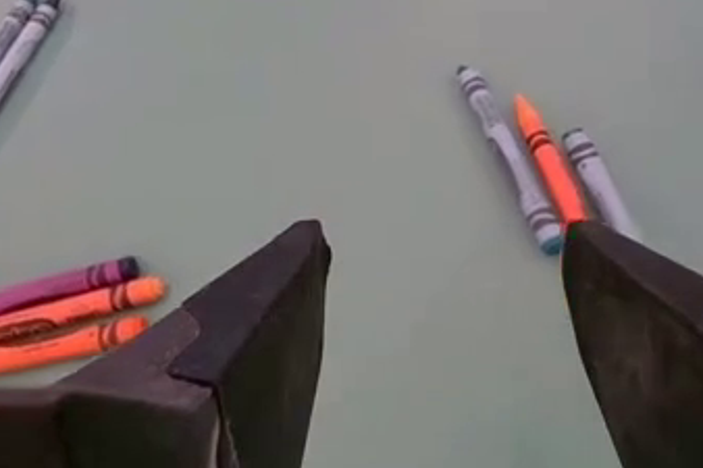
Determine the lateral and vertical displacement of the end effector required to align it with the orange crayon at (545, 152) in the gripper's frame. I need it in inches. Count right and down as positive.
[+1.8, +1.1]
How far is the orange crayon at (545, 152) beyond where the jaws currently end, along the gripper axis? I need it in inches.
4.8
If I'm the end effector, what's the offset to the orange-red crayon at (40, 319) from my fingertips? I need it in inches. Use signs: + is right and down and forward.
[-4.9, +3.0, +3.6]
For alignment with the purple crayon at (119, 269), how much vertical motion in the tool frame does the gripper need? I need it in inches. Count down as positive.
+2.5
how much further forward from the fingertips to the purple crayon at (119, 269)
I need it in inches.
4.0
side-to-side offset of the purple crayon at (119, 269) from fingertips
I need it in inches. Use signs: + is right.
-3.9
